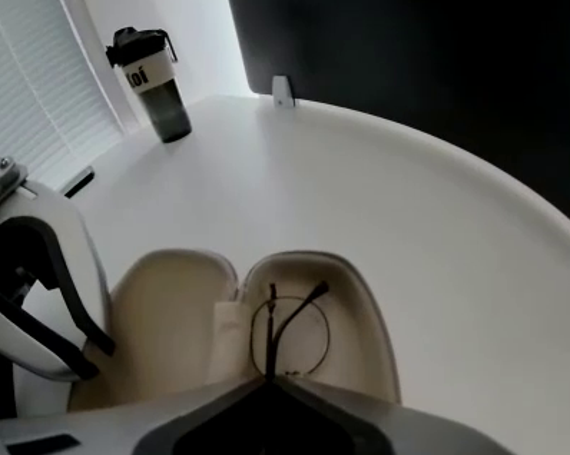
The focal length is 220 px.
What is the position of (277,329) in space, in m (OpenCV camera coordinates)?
(-0.005, 0.064, 0.125)

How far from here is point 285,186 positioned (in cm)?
23.2

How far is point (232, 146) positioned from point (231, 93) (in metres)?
0.47

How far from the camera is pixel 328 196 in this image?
0.21 m

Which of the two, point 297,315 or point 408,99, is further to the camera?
point 408,99

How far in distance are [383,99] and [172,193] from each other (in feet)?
1.01

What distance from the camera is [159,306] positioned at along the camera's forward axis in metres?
0.14

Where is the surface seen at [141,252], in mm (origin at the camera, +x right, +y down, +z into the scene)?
(-147, 21, 193)

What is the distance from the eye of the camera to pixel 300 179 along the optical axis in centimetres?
23.8

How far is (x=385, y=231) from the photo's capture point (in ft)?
0.58

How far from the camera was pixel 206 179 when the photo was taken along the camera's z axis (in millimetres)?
264

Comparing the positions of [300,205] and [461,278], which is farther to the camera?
[300,205]

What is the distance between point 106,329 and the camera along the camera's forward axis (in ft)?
0.24

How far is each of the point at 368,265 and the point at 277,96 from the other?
1.260 ft

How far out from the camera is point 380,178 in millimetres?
229

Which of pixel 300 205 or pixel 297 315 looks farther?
pixel 300 205

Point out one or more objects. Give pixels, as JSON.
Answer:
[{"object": "beige glasses case", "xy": [165, 319]}]

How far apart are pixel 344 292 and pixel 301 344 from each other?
4.3cm
